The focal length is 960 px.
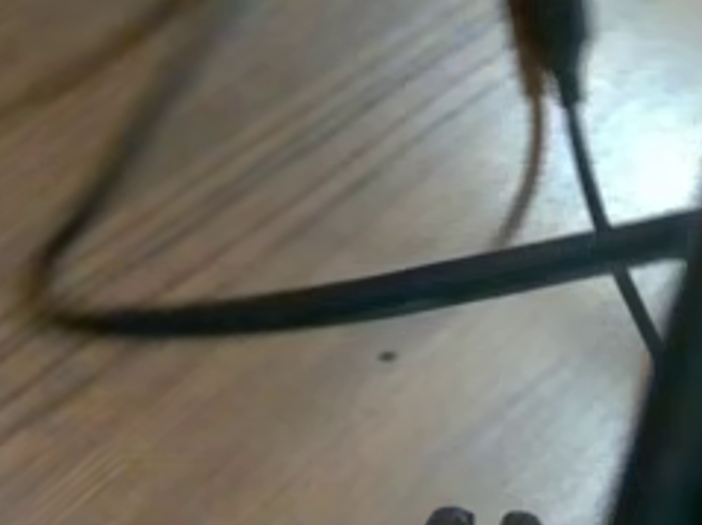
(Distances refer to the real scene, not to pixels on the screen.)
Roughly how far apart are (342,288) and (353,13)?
86 mm

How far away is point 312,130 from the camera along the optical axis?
29.2 cm

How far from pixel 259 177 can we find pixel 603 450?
18.8 cm

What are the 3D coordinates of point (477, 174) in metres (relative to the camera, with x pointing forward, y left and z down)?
(0.321, -0.043, -0.030)

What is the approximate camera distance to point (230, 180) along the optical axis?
0.285 m

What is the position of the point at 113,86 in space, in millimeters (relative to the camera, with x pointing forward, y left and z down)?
(265, 62, -47)

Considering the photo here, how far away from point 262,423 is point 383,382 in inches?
1.68

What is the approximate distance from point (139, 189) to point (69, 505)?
3.69 inches

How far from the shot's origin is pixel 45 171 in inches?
10.37

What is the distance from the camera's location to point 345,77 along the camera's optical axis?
0.292 m

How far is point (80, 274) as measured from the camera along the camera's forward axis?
274 millimetres

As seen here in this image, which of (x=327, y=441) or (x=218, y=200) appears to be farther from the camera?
(x=327, y=441)

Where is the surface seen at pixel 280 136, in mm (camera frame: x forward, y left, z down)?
(288, 20, -38)

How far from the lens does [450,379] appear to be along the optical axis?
1.110 ft

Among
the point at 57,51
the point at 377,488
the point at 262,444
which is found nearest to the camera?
the point at 57,51

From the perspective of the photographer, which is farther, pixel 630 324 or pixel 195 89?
pixel 630 324

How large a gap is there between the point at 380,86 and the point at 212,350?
9.5 cm

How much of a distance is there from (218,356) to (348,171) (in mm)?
68

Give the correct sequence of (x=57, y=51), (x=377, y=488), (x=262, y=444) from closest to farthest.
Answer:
(x=57, y=51), (x=262, y=444), (x=377, y=488)

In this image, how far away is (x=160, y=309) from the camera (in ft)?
0.938

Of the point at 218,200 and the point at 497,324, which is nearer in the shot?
the point at 218,200

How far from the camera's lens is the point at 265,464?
12.36 inches

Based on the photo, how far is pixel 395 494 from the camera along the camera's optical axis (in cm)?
34.0
